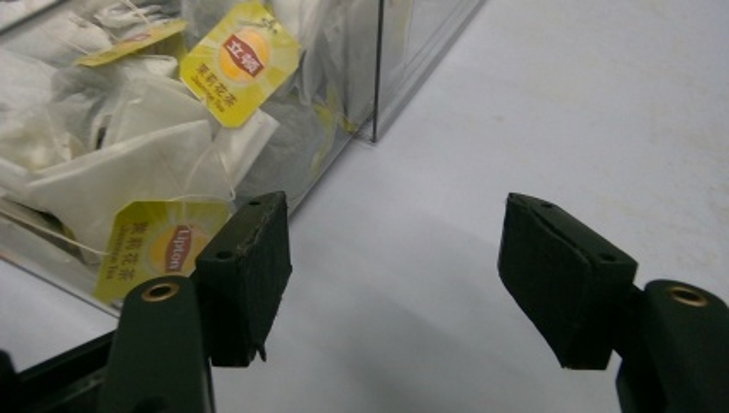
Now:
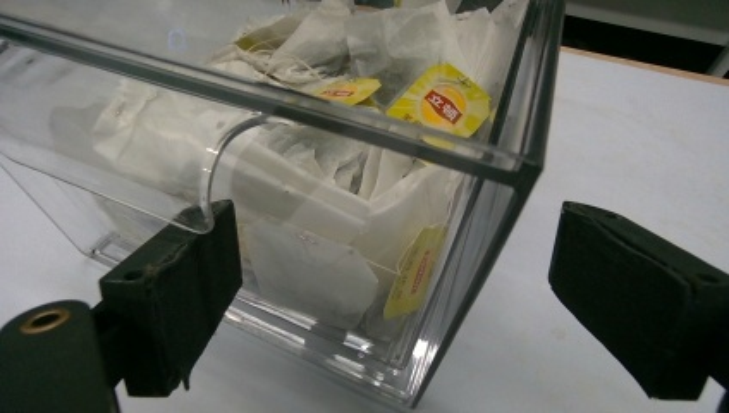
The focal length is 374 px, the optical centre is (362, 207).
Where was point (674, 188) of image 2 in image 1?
[636, 41]
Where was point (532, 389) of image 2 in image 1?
[467, 145]
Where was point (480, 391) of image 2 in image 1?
[427, 143]
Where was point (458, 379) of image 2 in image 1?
[412, 136]
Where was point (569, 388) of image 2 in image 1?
[497, 146]
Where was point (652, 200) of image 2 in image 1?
[611, 48]
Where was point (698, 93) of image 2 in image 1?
out of view
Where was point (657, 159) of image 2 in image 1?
[629, 22]
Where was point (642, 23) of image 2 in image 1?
out of view
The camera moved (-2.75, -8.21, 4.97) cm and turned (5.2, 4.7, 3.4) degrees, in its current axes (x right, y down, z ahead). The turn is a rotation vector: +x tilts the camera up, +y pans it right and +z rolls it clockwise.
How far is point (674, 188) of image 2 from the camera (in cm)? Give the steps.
Same point in image 1: (636, 41)
Lens distortion: small
With the camera's turn undone = (636, 41) rotated by (-5.2, -4.7, -3.4) degrees = (575, 74)
Parallax in y = 74 - 188 = -114 px
Pixels from centre = 74 - 207 = -133 px
Depth = (focal length * move down - pixels from centre * move ahead) / parallax = (374 * (-8.21) - (-133) * 4.97) / (-114) = (-3070.54 - (-661.01)) / (-114) = -2409.53 / (-114) = 21.1 cm
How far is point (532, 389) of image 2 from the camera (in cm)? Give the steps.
Same point in image 1: (467, 145)
Lens distortion: small
With the camera's turn undone = (467, 145) rotated by (-5.2, -4.7, -3.4) degrees = (431, 175)
Parallax in y = 175 - 389 = -214 px
Pixels from centre = 175 - 207 = -32 px
Depth = (focal length * move down - pixels from centre * move ahead) / parallax = (374 * (-8.21) - (-32) * 4.97) / (-214) = (-3070.54 - (-159.04)) / (-214) = -2911.5 / (-214) = 13.6 cm
